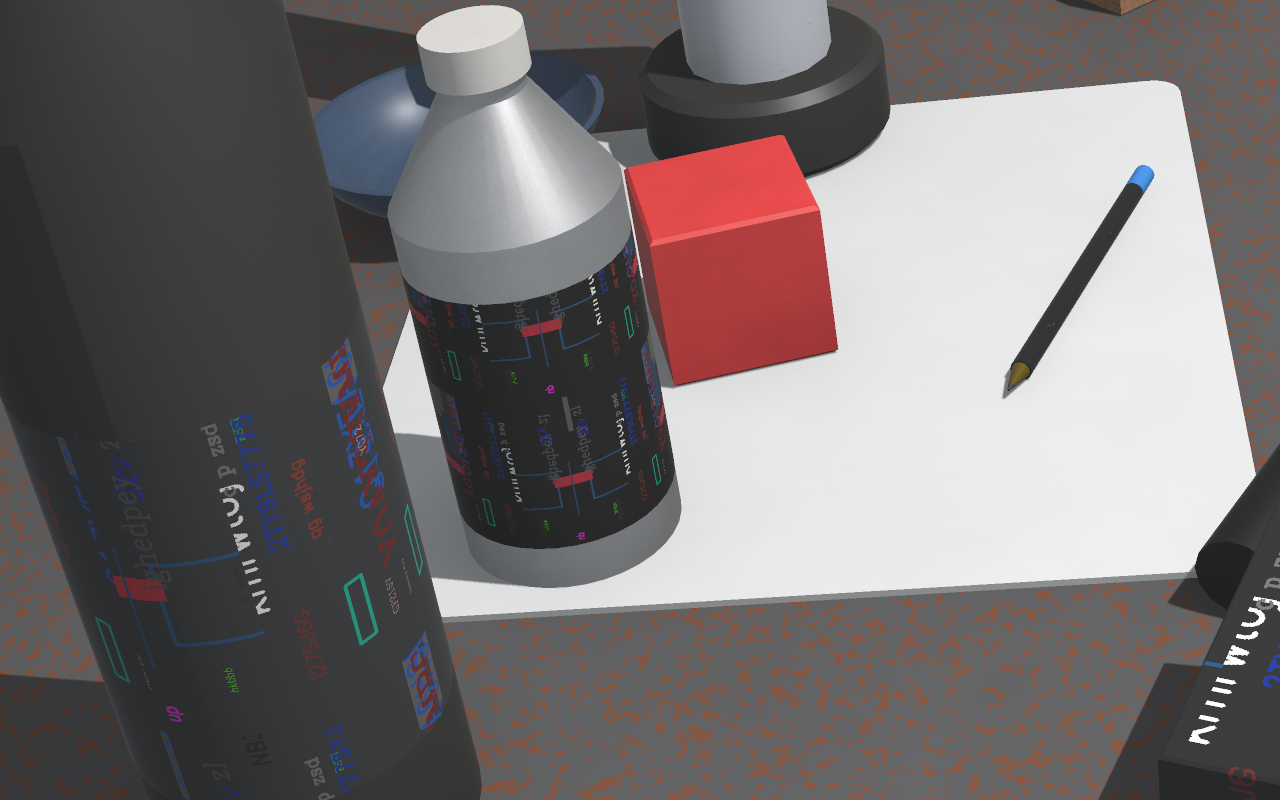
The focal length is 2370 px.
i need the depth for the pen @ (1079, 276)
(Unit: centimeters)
80.8 cm.
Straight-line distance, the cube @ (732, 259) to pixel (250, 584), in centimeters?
26.7 cm.
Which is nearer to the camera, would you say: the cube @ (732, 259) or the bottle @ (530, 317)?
The bottle.
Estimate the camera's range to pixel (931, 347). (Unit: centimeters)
79.8 cm.
